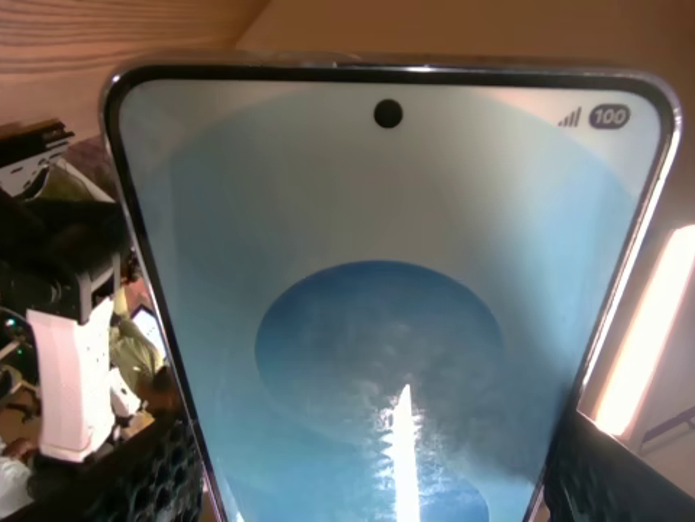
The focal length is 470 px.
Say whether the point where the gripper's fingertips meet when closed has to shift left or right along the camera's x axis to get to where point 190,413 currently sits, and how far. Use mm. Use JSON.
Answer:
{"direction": "left", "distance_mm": 33}

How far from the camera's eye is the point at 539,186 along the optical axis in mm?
60

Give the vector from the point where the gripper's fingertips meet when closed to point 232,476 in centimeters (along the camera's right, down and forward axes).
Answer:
(-2.8, 0.9, 0.0)

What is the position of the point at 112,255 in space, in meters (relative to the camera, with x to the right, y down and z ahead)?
(-0.223, -0.005, 0.458)

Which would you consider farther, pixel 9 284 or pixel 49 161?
pixel 49 161

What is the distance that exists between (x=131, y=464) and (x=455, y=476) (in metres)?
0.06

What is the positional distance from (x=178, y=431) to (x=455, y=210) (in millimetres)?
62

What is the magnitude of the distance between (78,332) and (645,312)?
2144mm

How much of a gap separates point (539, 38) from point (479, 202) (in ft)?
2.74

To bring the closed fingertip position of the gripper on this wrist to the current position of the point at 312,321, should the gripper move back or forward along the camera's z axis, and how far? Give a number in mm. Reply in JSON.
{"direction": "back", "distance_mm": 22}

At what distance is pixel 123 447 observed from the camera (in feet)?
0.24

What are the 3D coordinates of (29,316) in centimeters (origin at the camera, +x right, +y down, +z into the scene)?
(-28.3, 5.0, 43.4)

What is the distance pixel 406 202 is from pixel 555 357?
37 millimetres

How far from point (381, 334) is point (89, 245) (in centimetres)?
44.1

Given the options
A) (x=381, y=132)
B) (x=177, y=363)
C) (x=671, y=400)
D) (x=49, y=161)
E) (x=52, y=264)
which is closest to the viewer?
(x=381, y=132)

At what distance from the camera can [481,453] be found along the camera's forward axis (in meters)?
0.09

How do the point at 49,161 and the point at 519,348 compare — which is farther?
the point at 49,161

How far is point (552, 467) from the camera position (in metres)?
0.09

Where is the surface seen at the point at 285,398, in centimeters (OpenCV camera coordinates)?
(-1.1, 2.4, 8.2)

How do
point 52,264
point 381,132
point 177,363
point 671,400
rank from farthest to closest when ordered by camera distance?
point 671,400
point 52,264
point 177,363
point 381,132

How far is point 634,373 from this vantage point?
1798mm

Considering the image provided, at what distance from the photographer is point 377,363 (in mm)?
77

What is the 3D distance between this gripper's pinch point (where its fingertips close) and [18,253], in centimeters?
43.0

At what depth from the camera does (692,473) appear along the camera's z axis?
6.421 feet

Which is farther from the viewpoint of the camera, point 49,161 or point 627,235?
point 49,161

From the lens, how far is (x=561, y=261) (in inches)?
2.55

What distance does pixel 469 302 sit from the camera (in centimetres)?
6.9
